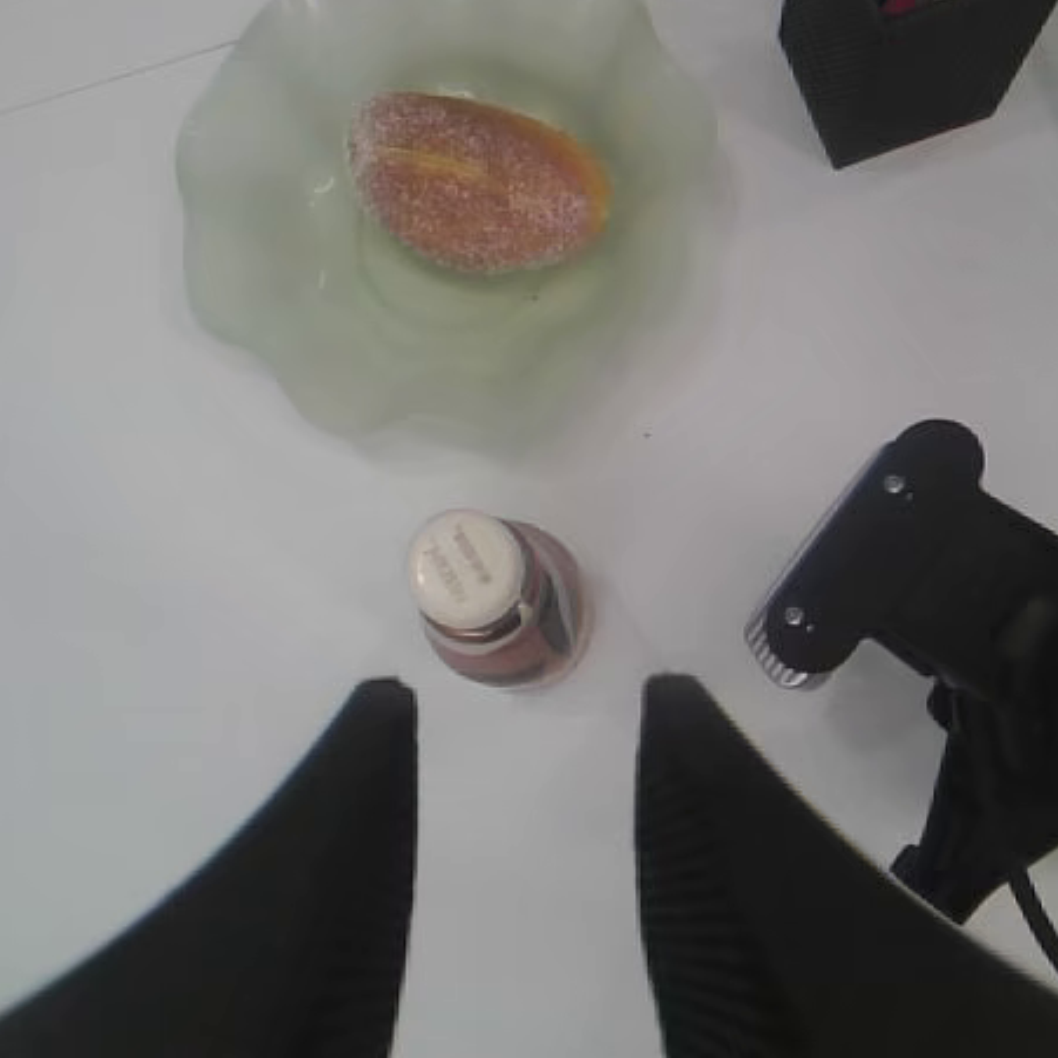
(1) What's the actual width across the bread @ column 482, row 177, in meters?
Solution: Approximately 0.066 meters
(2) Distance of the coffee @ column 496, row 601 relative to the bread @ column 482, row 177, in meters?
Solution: Approximately 0.203 meters
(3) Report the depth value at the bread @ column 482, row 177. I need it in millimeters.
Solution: Approximately 448 millimeters
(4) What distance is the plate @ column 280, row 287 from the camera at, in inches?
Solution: Approximately 19.1 inches
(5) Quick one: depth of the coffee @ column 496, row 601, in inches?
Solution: Approximately 12.2 inches
